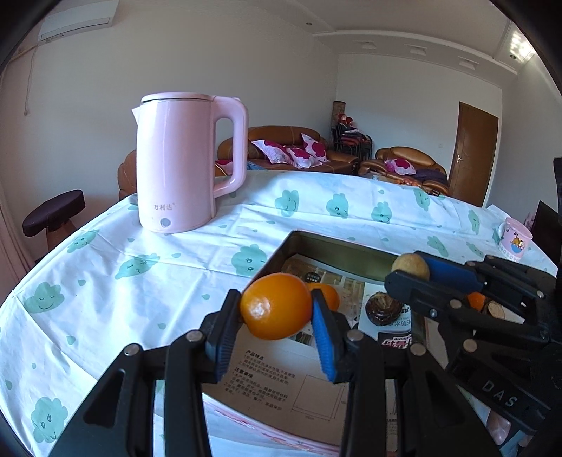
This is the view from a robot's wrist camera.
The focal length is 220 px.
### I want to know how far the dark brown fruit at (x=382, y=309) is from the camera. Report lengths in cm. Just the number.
17.5

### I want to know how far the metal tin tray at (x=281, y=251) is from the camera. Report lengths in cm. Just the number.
22.3

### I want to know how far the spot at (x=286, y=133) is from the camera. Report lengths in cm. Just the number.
277.1

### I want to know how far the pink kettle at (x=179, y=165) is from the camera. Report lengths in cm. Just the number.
28.0

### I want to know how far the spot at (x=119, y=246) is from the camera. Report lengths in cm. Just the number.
26.6

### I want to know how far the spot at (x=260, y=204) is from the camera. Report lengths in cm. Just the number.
39.9

